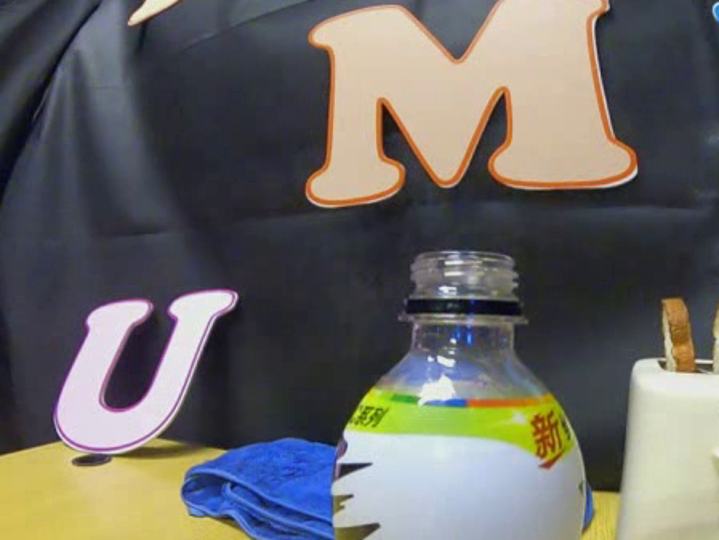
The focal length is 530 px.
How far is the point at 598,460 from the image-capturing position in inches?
18.48

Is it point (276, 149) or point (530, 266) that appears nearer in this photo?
point (530, 266)

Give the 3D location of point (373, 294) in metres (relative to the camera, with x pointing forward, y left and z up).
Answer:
(0.626, -0.018, -0.033)

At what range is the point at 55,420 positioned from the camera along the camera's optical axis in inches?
27.63

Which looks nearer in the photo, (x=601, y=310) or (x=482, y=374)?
(x=482, y=374)

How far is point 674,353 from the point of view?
0.994ft

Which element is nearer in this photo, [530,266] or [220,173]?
[530,266]

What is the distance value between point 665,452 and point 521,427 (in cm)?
19.9

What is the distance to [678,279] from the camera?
1.495 ft

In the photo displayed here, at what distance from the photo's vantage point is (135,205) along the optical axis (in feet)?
2.916

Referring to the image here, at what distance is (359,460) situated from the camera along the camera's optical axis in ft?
0.346

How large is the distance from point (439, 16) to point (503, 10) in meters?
0.083

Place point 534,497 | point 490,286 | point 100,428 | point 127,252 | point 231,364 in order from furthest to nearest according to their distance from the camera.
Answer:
point 127,252
point 231,364
point 100,428
point 490,286
point 534,497

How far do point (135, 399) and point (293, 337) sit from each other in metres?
0.341

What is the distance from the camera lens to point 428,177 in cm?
57.4

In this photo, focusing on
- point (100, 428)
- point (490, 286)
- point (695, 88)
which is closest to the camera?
point (490, 286)

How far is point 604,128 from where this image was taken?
0.491 m

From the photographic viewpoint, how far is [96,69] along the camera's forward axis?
99.3 centimetres

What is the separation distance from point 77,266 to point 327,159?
59.2cm

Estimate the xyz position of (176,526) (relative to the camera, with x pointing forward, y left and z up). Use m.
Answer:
(0.398, 0.184, -0.253)

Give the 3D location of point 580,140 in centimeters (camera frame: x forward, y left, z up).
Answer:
(50.2, -22.7, 17.2)

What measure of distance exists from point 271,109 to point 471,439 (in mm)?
715

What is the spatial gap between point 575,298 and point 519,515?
1.502 feet
